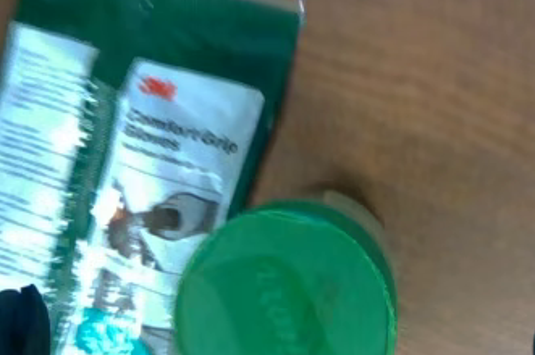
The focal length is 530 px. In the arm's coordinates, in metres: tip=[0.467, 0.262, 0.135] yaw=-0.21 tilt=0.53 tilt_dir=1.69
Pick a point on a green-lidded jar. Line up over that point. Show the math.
Green-lidded jar: pixel (286, 296)
Going straight down, the gripper lands at: (313, 267)
Gap right in the picture ~ -0.007 m
Gap up in the picture ~ -0.009 m
Picture right, in the arm's axes = (cos(yaw), sin(yaw)) = (cos(-0.21), sin(-0.21)) = (0.978, -0.208)
Picture up, in the arm's axes = (-sin(yaw), cos(yaw)) = (0.208, 0.978)
Move = gap right * picture right + gap up * picture up = -0.007 * (0.978, -0.208) + (-0.009) * (0.208, 0.978) = (-0.009, -0.007) m
New position = tip + move = (0.467, 0.262) + (-0.009, -0.007) = (0.458, 0.255) m
Length of the move = sqrt((-0.009)**2 + (-0.007)**2) = 0.011 m
Lined up to begin with (within 0.02 m)? 0.011 < 0.02, so yes
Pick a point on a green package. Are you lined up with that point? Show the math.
Green package: pixel (149, 47)
Going straight down, the gripper lands at: (313, 267)
Gap right in the picture ~ -0.086 m
Gap up in the picture ~ 0.084 m
Picture right, in the arm's axes = (cos(yaw), sin(yaw)) = (cos(-0.21), sin(-0.21)) = (0.978, -0.208)
Picture up, in the arm's axes = (-sin(yaw), cos(yaw)) = (0.208, 0.978)
Move = gap right * picture right + gap up * picture up = -0.086 * (0.978, -0.208) + 0.084 * (0.208, 0.978) = (-0.067, 0.100) m
New position = tip + move = (0.467, 0.262) + (-0.067, 0.100) = (0.400, 0.362) m
Length of the move = sqrt((-0.067)**2 + 0.100**2) = 0.120 m
Lined up (within 0.02 m)? 0.120 >= 0.02, so no
